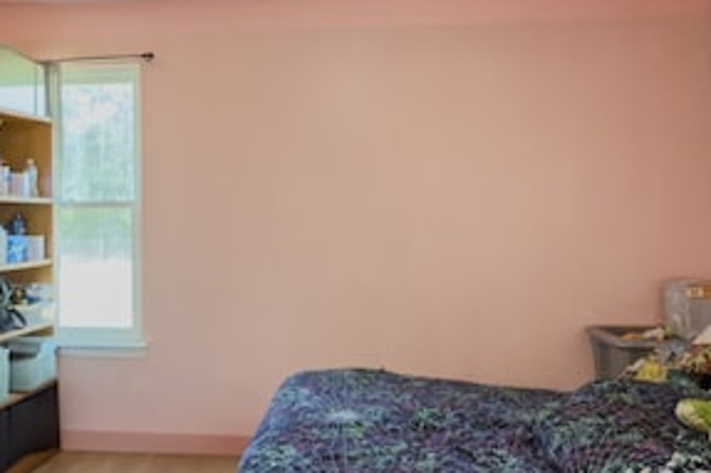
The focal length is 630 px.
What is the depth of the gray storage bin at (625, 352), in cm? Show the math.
Opposite edges: (588, 341), (661, 341)
Real span ≈ 38.3 cm
Span in the image = 661 - 588 = 73 px
Distance from the camera = focal length * real span / span in the image = 630 * 38.3 / 73 = 330.5 cm
